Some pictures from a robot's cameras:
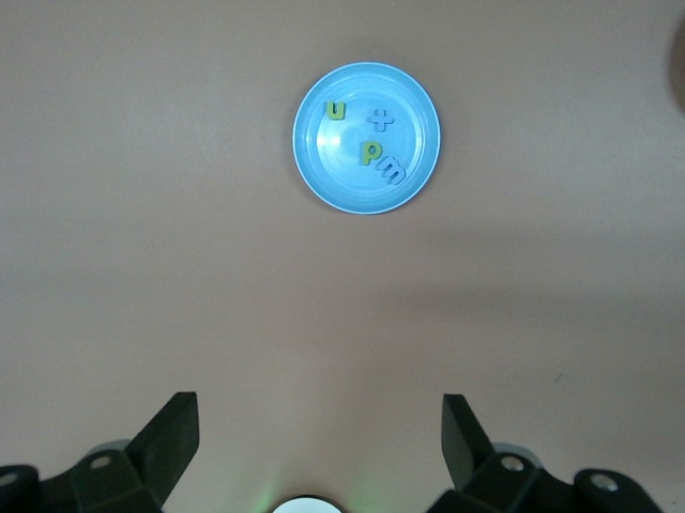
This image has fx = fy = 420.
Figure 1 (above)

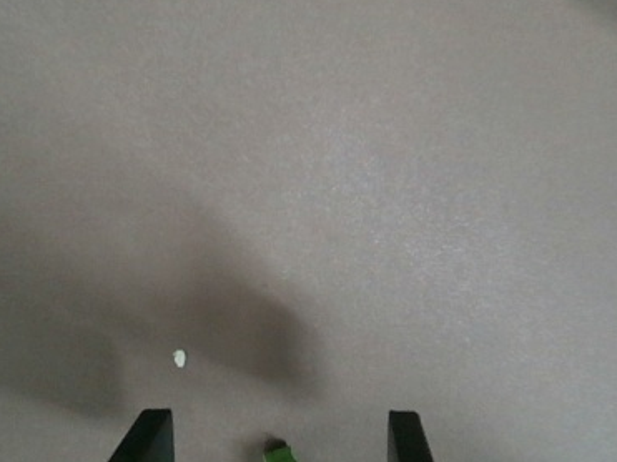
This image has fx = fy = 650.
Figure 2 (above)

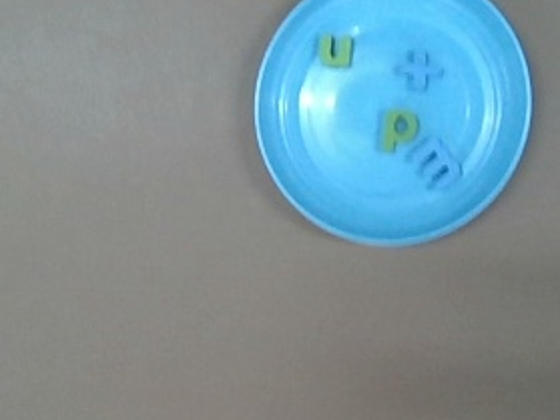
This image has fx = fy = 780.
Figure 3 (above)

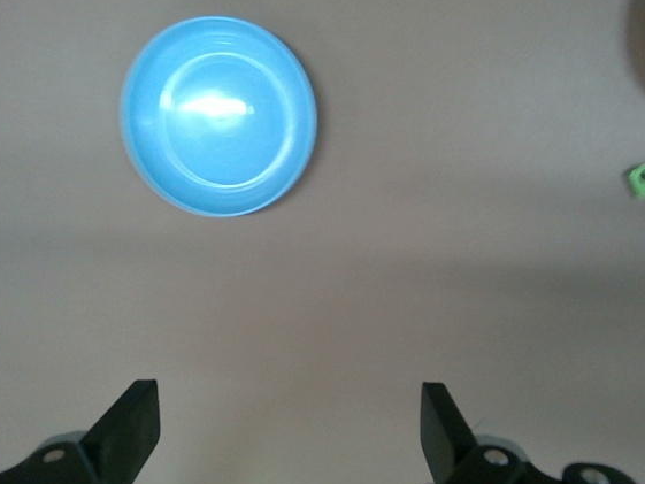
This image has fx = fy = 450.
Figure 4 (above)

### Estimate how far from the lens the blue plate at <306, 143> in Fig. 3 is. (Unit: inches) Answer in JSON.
{"answer_in": 23.8}

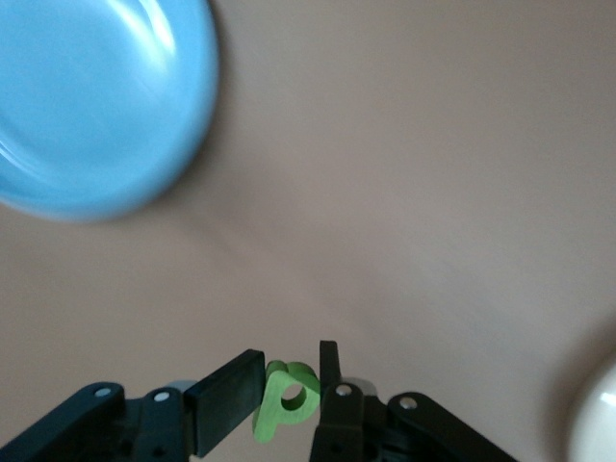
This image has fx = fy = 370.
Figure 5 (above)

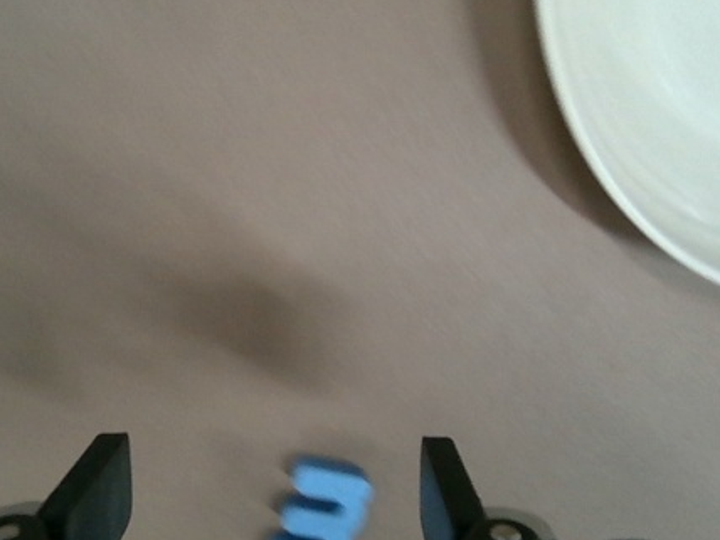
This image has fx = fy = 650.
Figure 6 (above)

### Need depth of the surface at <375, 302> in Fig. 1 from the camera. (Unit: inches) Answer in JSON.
{"answer_in": 24.9}

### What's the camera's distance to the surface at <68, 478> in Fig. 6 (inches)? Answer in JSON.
{"answer_in": 5.1}

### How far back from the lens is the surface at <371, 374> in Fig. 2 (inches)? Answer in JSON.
{"answer_in": 7.5}

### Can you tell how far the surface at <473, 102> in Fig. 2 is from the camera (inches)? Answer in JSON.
{"answer_in": 7.1}

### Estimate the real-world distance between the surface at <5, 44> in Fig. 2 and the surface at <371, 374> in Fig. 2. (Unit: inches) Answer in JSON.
{"answer_in": 5.1}

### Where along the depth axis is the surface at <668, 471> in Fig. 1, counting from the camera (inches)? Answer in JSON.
{"answer_in": 26.8}

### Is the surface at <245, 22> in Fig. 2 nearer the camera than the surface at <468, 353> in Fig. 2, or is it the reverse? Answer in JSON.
{"answer": "surface at <245, 22> in Fig. 2"}

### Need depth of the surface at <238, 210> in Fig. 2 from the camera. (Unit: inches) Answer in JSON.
{"answer_in": 6.7}

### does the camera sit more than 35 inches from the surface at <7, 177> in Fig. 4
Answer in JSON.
{"answer": false}

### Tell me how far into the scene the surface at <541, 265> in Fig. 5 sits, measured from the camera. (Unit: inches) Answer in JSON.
{"answer_in": 10.6}

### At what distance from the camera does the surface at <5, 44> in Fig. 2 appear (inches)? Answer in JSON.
{"answer_in": 5.9}

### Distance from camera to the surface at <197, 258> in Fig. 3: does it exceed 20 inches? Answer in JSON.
{"answer": true}

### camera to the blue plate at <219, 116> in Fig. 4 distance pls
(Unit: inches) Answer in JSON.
{"answer_in": 18.5}

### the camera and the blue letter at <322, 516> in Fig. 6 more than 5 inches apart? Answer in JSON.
{"answer": true}

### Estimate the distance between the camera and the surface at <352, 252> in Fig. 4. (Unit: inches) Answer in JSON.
{"answer_in": 19.9}

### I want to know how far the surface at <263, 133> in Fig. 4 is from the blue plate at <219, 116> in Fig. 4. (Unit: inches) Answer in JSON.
{"answer_in": 2.0}

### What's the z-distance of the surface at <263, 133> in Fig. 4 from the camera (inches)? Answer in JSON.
{"answer_in": 18.6}

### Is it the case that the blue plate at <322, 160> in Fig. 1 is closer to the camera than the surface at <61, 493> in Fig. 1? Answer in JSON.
{"answer": false}

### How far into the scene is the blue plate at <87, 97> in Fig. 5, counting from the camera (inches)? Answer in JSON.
{"answer_in": 9.7}

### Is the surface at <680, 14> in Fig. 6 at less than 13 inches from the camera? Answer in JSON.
{"answer": true}

